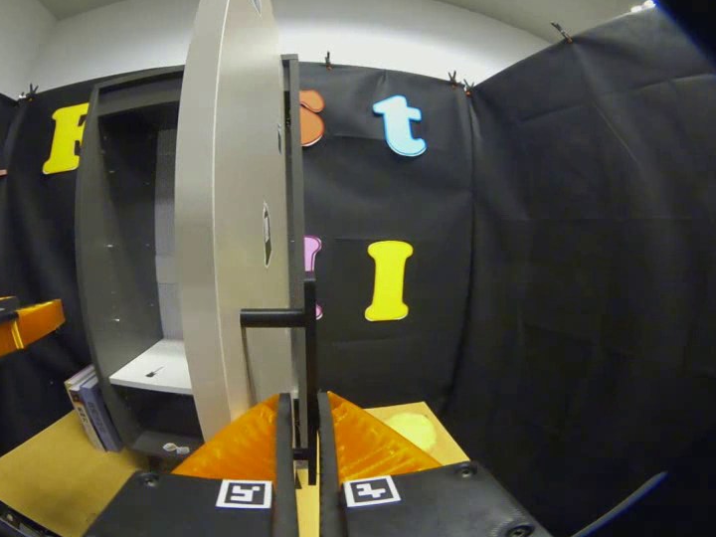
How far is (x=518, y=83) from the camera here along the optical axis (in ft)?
2.270

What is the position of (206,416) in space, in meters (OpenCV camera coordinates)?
(-0.054, 0.065, 0.099)

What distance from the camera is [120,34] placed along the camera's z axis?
1.979 feet

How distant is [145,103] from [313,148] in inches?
25.65

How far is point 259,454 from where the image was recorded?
79 mm

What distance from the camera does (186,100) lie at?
0.087 meters

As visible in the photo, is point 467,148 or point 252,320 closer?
point 252,320

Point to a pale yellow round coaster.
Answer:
[414, 430]

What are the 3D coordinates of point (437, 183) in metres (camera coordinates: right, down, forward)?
(0.260, -0.298, 0.966)

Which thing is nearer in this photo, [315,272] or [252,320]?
[252,320]

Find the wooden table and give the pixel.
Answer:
[56, 471]

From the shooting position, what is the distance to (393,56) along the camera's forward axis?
3.069 ft

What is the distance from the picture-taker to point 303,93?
0.820 m

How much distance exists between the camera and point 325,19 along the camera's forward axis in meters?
0.860

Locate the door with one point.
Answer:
(225, 213)

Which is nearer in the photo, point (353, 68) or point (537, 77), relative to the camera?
point (537, 77)

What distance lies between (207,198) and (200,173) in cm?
1.0

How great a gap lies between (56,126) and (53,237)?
424 mm

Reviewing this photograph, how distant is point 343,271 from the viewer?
3.083 feet

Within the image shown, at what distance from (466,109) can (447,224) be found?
0.481 metres
